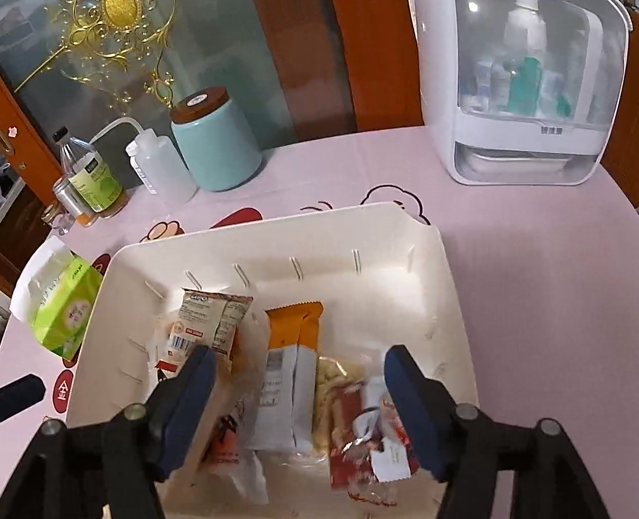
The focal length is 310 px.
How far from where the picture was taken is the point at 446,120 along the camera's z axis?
29.8 centimetres

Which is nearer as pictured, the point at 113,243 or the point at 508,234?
the point at 508,234

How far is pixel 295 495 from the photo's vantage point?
19.6 cm

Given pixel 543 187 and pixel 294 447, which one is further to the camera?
pixel 543 187

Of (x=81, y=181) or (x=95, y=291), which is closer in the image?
(x=95, y=291)

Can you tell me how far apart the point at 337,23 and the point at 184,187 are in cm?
34.4

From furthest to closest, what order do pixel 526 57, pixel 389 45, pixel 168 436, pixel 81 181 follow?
pixel 81 181, pixel 389 45, pixel 526 57, pixel 168 436

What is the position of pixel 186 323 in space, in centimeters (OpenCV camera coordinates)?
(-11.3, 5.4, 24.4)

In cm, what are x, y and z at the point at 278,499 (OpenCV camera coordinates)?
(-3.0, 19.5, 19.6)

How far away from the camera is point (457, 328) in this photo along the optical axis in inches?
7.17

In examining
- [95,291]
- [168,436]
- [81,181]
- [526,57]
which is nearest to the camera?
[168,436]

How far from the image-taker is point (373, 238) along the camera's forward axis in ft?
0.911

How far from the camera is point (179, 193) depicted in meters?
0.441

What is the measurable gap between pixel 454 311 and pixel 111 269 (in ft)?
1.039

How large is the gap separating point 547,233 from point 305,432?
338 millimetres

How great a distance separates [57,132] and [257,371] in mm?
501

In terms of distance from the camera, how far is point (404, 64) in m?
0.394

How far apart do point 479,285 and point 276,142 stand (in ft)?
1.389

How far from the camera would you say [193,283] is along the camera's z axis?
1.070 feet

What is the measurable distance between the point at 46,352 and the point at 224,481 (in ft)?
1.281

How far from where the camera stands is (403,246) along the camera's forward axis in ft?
0.924

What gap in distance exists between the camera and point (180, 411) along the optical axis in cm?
7.7

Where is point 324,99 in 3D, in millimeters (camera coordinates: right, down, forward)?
(11, -268, 471)
